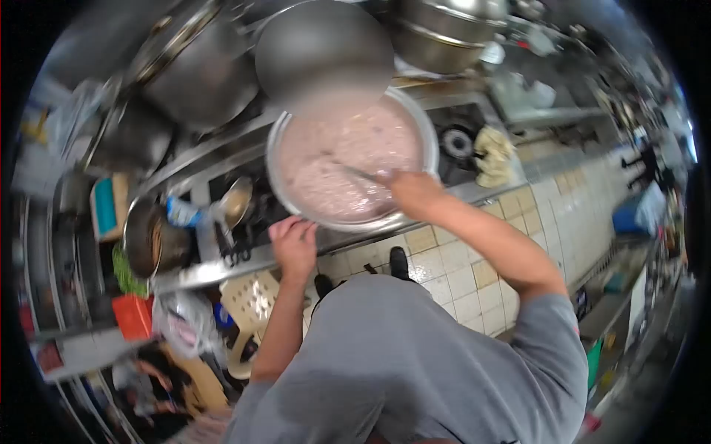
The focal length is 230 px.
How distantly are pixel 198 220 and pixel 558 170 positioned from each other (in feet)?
9.956

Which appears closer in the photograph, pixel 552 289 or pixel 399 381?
pixel 399 381

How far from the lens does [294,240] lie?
46.8 centimetres

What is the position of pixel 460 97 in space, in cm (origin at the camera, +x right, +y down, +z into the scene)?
(42.2, -50.7, 76.9)

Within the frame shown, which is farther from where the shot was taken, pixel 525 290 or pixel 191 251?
pixel 191 251

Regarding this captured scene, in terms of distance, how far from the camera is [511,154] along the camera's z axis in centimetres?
71.9

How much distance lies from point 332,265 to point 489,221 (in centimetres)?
135.3

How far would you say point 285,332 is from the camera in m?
0.421

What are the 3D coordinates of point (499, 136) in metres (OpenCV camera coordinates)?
(0.548, -0.327, 0.713)

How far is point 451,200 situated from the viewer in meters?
0.359

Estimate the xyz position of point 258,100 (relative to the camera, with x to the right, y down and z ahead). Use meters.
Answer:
(-0.337, -0.410, 0.645)

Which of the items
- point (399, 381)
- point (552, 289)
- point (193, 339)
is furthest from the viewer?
point (193, 339)

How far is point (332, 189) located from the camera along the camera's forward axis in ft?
1.915

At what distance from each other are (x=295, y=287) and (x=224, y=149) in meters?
0.647

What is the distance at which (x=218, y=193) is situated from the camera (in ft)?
2.495

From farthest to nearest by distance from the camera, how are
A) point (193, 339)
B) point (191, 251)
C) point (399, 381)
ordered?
point (193, 339) → point (191, 251) → point (399, 381)

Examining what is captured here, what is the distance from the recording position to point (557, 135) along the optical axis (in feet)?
5.437

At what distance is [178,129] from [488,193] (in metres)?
1.236

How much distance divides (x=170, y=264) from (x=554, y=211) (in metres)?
2.910

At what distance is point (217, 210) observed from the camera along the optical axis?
0.645m

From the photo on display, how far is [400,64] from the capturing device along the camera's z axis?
0.664 m

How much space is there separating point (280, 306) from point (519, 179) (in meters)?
0.948
